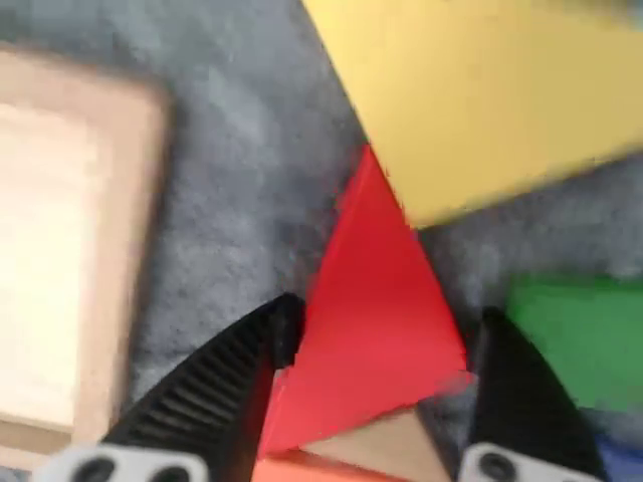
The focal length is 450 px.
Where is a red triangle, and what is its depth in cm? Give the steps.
Position in the image: (380, 348)
Edge pixels: (309, 300), (464, 356)
Span in pixels = sqrt((464 - 309)^2 + (356 - 300)^2) = 165 px
Physical span ≈ 4.3 cm
Distance from the camera = focal length * physical span / span in pixels = 450 * 4.3 / 165 = 11.7 cm
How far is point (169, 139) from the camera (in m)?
0.101
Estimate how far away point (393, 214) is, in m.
0.099
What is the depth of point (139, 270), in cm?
11.0
